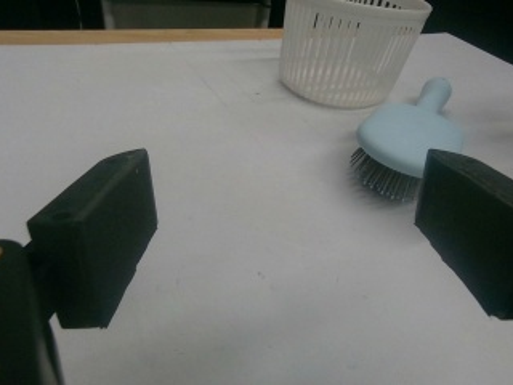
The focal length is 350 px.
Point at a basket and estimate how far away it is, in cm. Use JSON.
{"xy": [350, 37], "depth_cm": 29.3}
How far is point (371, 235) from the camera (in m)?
0.220
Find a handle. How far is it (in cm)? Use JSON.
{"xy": [435, 92], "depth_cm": 34.7}
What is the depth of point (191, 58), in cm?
37.8
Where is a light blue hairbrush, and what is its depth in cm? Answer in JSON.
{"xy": [404, 129], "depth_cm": 24.6}
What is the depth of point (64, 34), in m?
0.417
